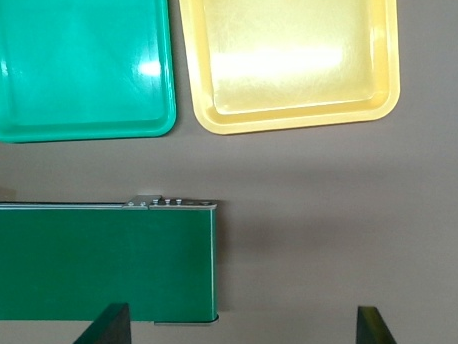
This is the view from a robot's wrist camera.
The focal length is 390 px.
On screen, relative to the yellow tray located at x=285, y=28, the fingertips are lower.
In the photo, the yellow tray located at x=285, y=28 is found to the right of the gripper.
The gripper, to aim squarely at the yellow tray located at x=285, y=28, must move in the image up.
